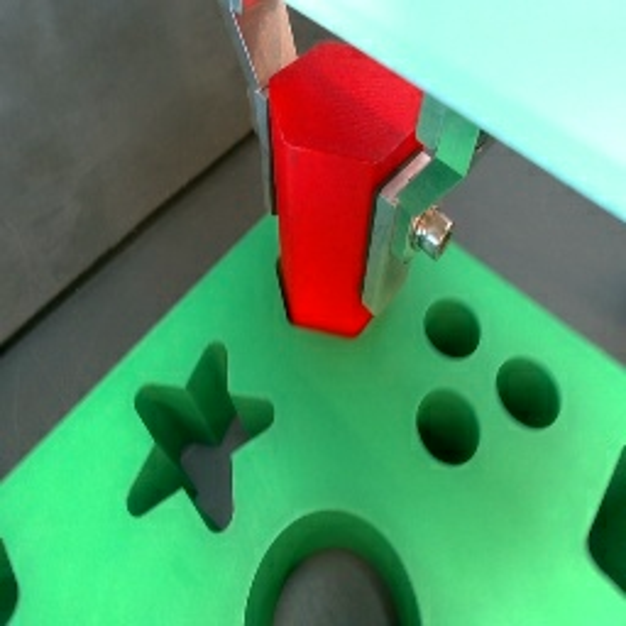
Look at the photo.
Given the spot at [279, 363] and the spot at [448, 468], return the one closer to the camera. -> spot at [448, 468]
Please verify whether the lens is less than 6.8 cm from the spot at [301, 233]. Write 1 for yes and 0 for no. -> 0
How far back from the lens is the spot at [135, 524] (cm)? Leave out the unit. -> 12.8
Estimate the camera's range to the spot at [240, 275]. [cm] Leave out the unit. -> 17.2
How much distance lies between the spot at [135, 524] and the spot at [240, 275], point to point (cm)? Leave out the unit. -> 8.5
